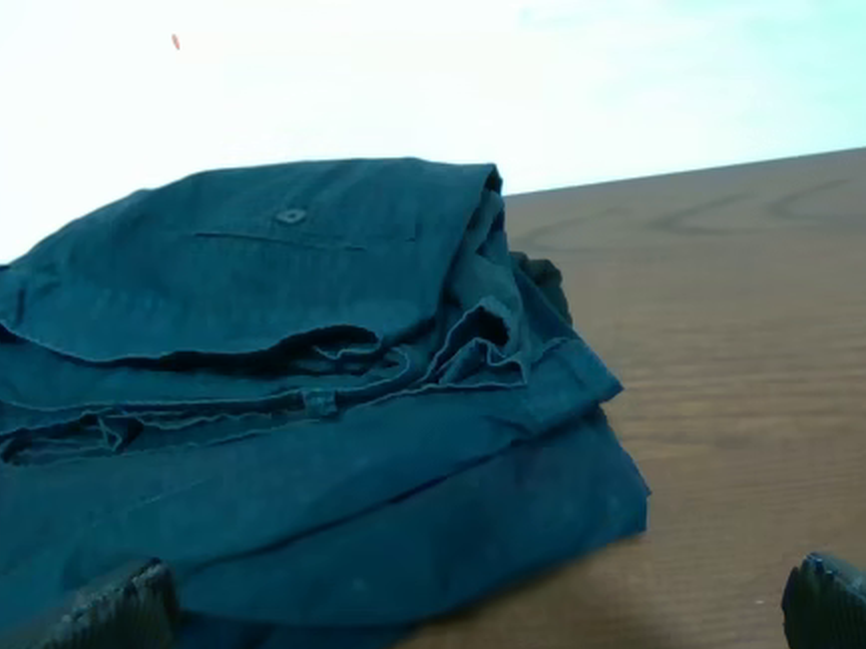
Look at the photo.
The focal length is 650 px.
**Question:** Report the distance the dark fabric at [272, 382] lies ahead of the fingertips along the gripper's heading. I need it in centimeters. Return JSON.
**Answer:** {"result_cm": 14.5}

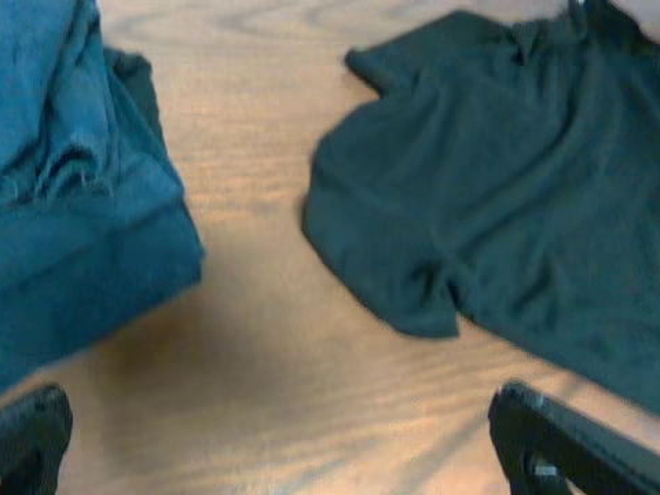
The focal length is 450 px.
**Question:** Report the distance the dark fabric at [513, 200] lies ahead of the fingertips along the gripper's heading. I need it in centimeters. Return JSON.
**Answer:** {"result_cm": 29.9}

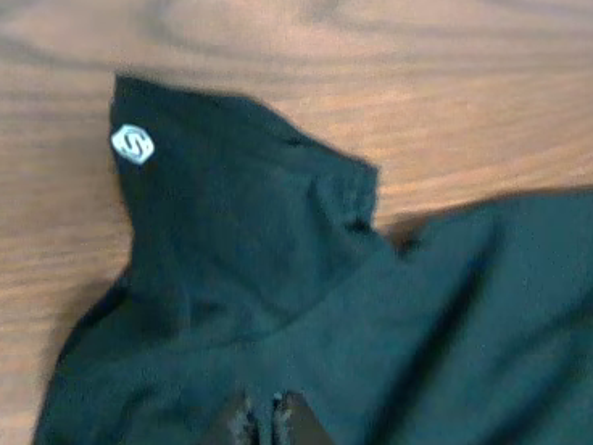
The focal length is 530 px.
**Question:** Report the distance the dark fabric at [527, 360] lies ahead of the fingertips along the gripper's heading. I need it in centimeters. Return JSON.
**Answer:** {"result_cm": 16.2}

